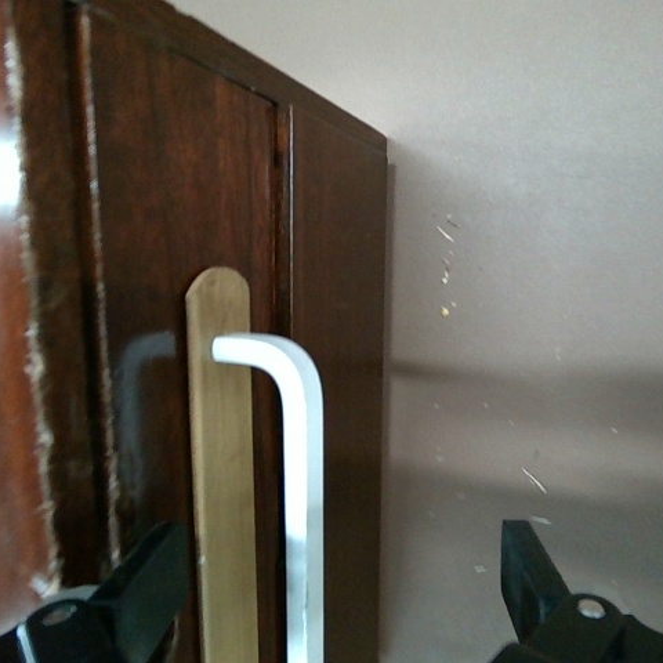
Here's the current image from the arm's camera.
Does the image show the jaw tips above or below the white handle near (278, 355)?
Below

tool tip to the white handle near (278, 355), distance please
Around 0.061 m

